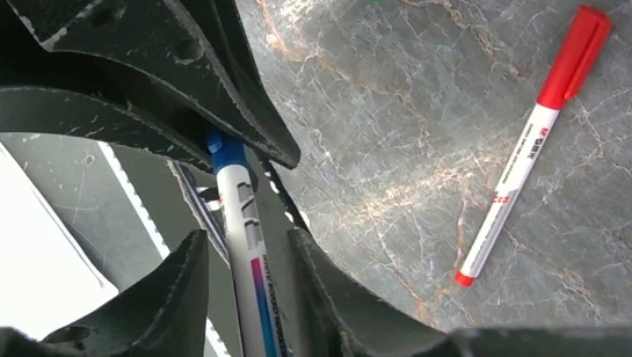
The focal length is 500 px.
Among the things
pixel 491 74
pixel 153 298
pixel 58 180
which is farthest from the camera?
pixel 58 180

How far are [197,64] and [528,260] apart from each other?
0.671ft

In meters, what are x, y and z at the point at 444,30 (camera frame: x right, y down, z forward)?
(0.060, -0.070, 0.245)

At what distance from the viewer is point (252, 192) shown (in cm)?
14.8

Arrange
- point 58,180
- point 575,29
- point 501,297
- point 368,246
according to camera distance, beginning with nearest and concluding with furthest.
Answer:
1. point 575,29
2. point 501,297
3. point 368,246
4. point 58,180

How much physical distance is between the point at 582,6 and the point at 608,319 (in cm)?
14.6

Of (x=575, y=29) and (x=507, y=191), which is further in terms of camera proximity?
(x=507, y=191)

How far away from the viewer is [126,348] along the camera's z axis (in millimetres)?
62

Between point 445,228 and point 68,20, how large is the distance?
9.05 inches

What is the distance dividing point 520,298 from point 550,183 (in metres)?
0.064

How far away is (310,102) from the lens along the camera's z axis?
0.287 meters

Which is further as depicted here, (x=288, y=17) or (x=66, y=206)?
(x=66, y=206)

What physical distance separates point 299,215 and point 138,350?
10.08 inches

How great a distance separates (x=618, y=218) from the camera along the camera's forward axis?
0.240 metres

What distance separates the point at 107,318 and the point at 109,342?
0.015 metres

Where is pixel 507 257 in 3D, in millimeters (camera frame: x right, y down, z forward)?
(95, 40, 267)

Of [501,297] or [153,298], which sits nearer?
[153,298]

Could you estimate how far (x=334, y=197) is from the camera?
0.299 meters

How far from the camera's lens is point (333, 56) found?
0.893 ft

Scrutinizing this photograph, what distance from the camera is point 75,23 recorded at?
83 millimetres

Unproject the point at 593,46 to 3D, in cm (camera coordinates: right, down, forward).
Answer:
(10.8, -5.2, 21.3)

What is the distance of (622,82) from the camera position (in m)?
0.223

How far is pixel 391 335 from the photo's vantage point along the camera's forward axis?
0.075 meters
